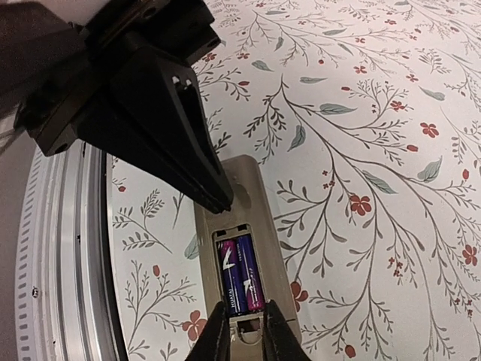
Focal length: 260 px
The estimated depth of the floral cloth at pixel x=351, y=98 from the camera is 20.5 centimetres.
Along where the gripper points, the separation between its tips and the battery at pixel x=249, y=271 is 3.7 centimetres.
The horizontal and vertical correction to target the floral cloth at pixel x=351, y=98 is 9.6 centimetres to the right and 6.4 centimetres up.
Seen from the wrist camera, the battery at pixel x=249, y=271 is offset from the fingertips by 0.3 centimetres to the right.
